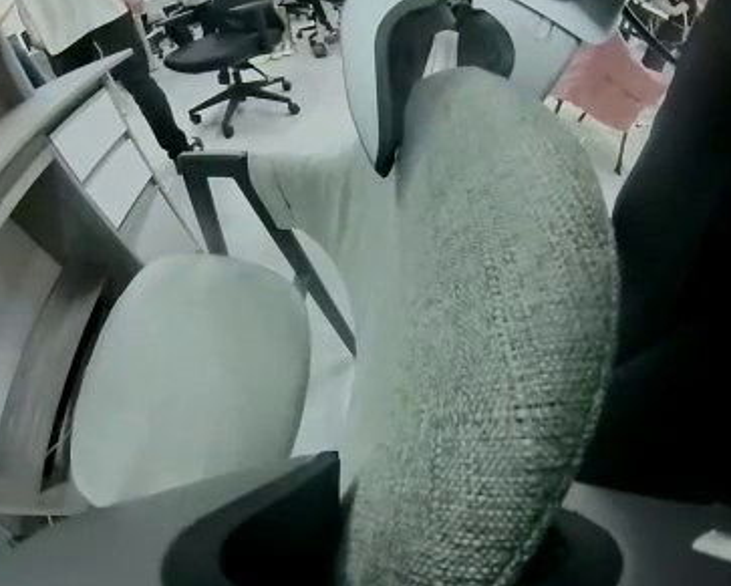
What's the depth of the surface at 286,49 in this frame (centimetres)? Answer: 234.8 centimetres
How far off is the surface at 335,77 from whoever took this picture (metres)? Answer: 1.970 metres
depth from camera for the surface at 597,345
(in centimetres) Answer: 4.9 centimetres
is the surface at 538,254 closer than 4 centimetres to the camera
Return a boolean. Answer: false
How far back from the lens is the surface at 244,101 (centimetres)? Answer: 180.6 centimetres
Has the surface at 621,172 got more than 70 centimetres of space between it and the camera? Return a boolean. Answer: true
